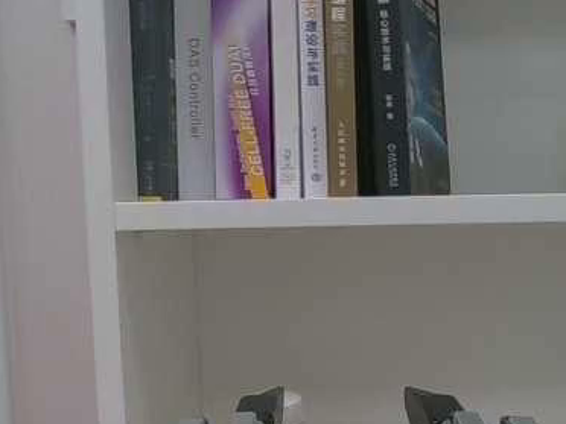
(1) Which one's further back, point <379, 388> or point <282, 152>? Format: JSON
Solution: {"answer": "point <379, 388>"}
(2) Which is the more faraway one, point <155, 286> or point <321, 286>? Format: JSON
Solution: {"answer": "point <321, 286>"}
(3) What's nearer the camera in this picture, point <93, 108> or point <29, 139>? Format: JSON
Solution: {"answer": "point <93, 108>"}
(4) Distance of point <343, 333> from the lens (millimeters)? Format: JSON
Solution: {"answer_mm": 620}
(5) What is the direct line distance between point <155, 286> and point <93, 108> (millimeters)? Format: JSON
Solution: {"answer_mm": 153}
